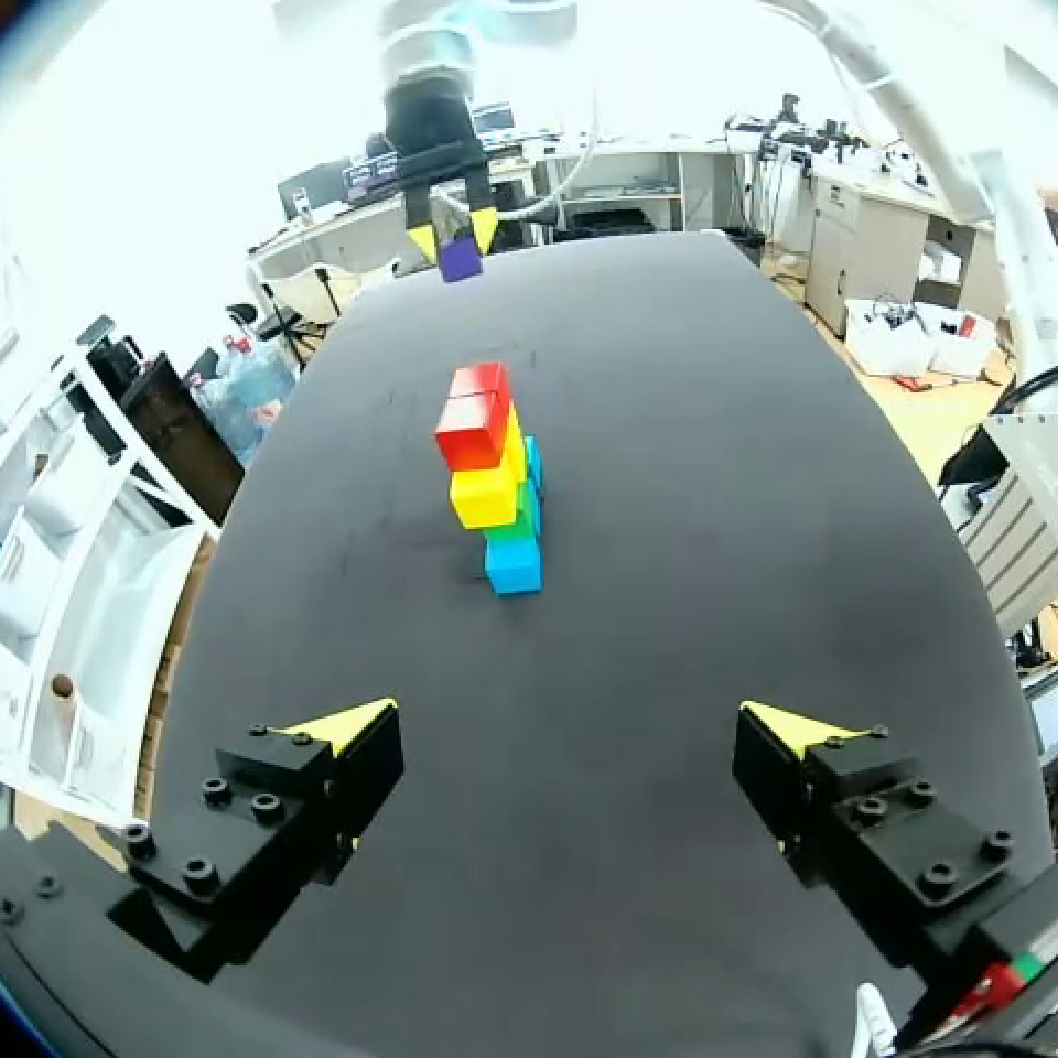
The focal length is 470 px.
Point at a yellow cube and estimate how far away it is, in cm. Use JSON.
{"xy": [483, 494], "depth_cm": 25.0}
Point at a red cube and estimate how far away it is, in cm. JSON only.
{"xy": [472, 419], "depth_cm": 23.8}
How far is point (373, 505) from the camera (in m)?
0.381
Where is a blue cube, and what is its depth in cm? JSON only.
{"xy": [512, 560], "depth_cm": 28.8}
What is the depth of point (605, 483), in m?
0.359
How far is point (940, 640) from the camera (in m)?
0.238
